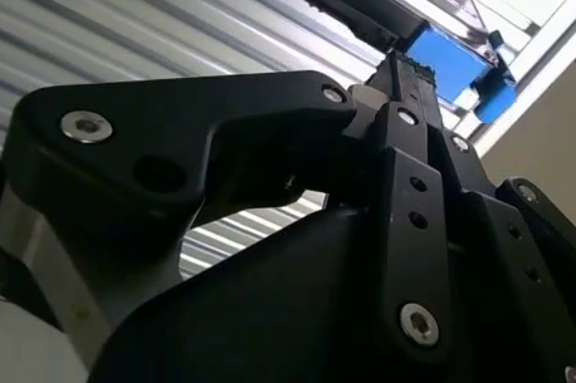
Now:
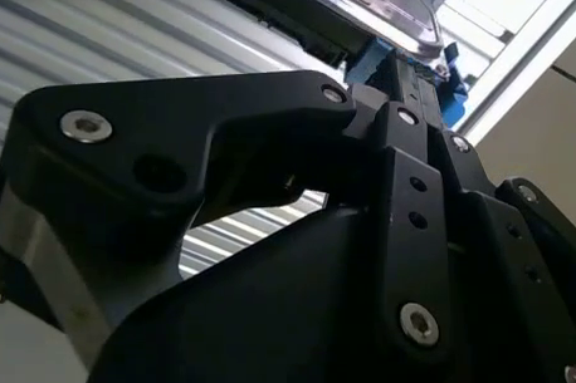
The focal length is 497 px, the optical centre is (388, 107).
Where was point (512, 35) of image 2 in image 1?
[538, 28]
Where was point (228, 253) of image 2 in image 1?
[246, 248]
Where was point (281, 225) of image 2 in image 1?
[300, 220]
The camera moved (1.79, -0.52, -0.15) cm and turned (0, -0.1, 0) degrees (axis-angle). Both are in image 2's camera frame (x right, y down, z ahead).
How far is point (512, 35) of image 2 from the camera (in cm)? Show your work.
Match in image 1: (538, 28)
Lens distortion: small
Corrected for the turn = (538, 28) rotated by (0, 0.1, 0) degrees = (539, 28)
Disparity in x = 539 - 512 = 27 px
Pixels from centre = 539 - 388 = 151 px
Depth = (focal length * move right - pixels from centre * move ahead) / disparity = (497 * 1.79 - 151 * (-0.15)) / 27 = (889.63 - (-22.65)) / 27 = 912.28 / 27 = 33.8 cm
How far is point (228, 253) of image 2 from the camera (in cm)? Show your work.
Match in image 1: (246, 248)
Lens distortion: small
Corrected for the turn = (246, 248) rotated by (0, 0.1, 0) degrees = (247, 248)
Disparity in x = 247 - 228 = 19 px
Pixels from centre = 247 - 388 = -141 px
Depth = (focal length * move right - pixels from centre * move ahead) / disparity = (497 * 1.79 - (-141) * (-0.15)) / 19 = (889.63 - 21.15) / 19 = 868.48 / 19 = 45.7 cm
